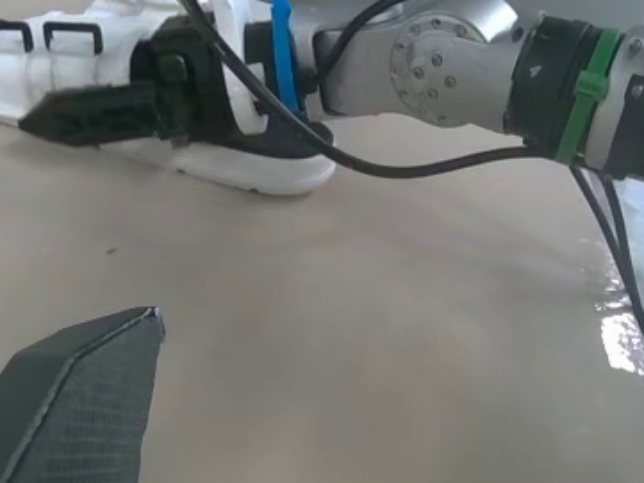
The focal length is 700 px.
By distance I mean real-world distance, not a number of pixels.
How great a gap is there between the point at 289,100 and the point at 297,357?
5.31 inches

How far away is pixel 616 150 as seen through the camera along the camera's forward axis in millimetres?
313

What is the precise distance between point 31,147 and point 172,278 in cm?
14.7

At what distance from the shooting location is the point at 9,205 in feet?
1.113

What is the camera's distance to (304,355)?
0.294 meters

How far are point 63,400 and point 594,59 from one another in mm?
292

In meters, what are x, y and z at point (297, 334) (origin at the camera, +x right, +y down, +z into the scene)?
(-0.011, 0.041, 0.305)

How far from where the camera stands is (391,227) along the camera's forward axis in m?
0.423

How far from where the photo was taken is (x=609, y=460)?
27.6 centimetres

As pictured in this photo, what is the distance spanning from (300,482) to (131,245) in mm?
152

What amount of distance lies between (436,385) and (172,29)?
21.0cm

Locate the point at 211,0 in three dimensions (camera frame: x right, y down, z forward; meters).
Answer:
(-0.050, -0.110, 0.333)

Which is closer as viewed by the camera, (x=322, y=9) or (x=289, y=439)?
(x=289, y=439)

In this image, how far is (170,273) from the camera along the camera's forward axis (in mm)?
320

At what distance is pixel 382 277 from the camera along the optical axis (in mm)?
366

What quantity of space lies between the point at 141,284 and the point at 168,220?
0.064 meters

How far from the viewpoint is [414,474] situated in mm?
247

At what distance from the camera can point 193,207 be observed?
1.258 ft

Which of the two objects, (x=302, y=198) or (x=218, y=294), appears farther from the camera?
(x=302, y=198)

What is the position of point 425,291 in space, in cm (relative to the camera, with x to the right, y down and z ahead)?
(5.4, 2.6, 36.5)
